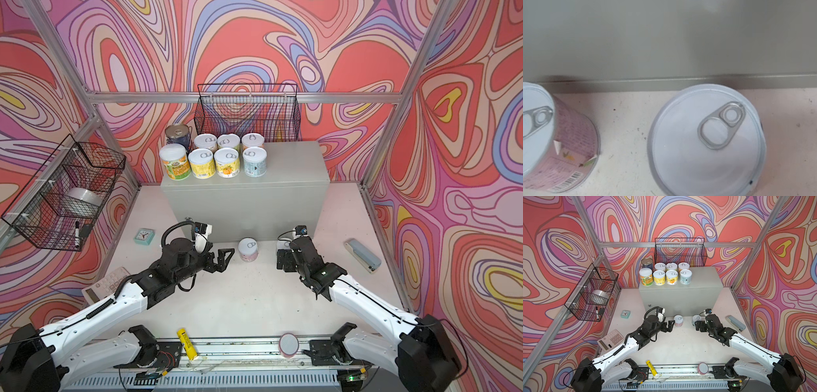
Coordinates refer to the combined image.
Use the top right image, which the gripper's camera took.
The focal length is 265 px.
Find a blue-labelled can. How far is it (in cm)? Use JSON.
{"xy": [708, 148], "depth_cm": 16.4}
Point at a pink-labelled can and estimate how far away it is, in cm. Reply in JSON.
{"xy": [528, 139], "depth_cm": 19.4}
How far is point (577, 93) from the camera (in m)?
0.27
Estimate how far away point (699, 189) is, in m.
0.16
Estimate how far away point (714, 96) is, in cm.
17.3
